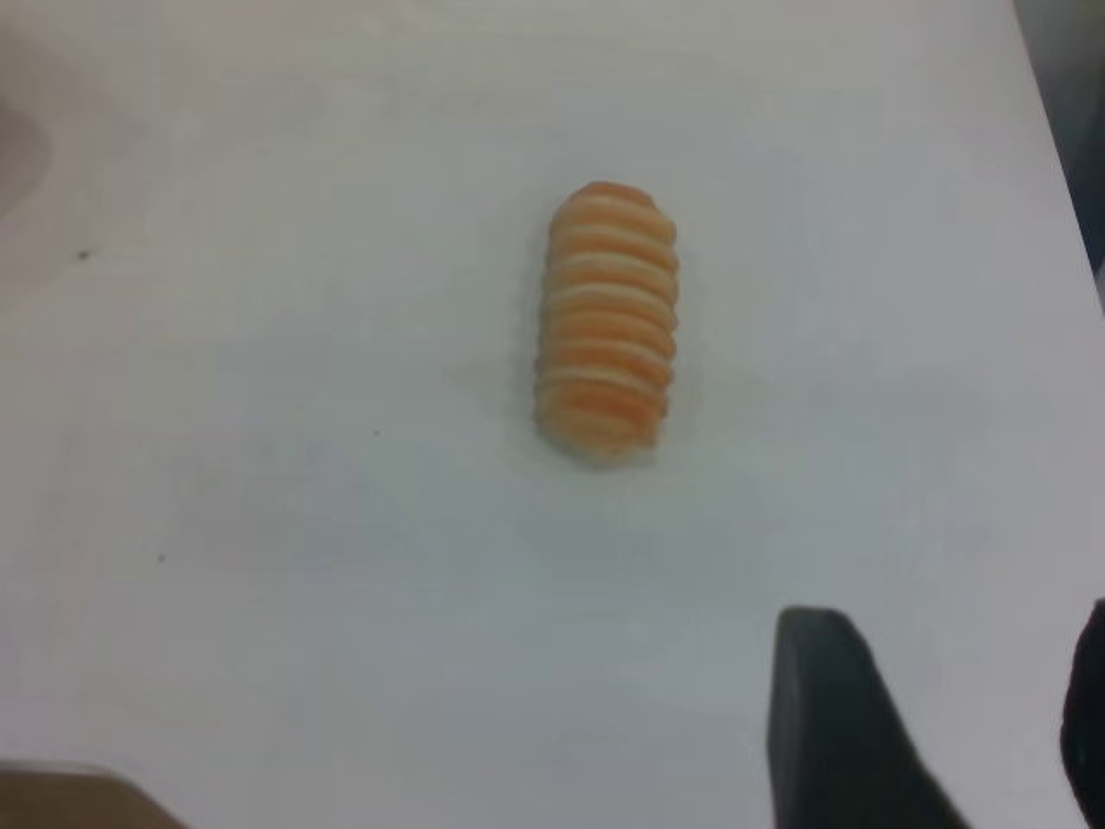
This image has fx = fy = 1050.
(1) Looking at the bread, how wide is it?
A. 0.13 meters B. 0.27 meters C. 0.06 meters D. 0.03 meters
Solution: C
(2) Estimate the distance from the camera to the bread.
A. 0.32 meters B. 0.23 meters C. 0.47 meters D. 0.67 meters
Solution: C
